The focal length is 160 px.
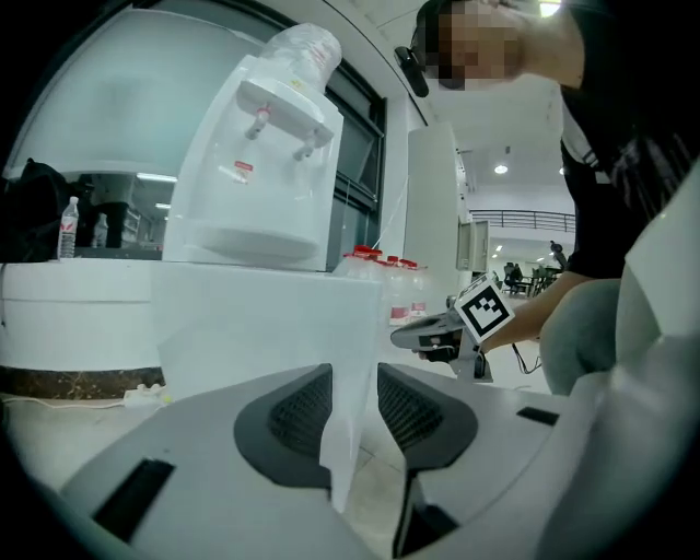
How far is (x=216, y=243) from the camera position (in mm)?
188

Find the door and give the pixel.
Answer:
[261, 328]

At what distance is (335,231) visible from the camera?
147.9 centimetres

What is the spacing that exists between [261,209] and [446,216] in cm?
126.6

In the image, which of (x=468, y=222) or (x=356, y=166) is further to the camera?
(x=356, y=166)

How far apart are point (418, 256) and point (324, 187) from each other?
1.08 m

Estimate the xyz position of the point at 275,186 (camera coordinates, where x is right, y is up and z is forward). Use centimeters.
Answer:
(-15.2, 18.7, 28.1)

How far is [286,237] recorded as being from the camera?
0.831ft

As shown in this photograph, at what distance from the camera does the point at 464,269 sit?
4.068ft

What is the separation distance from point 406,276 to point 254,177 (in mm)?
819

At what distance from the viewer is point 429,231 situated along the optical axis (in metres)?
1.19

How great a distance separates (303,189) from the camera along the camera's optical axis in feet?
1.08

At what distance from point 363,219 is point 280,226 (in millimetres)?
1376

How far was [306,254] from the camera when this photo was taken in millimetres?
315

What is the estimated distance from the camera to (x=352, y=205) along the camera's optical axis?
141.4 centimetres

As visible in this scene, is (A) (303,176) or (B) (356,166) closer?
(A) (303,176)

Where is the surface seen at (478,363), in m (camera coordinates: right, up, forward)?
(0.193, -0.127, 0.202)

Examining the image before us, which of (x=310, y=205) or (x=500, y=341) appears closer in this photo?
(x=500, y=341)
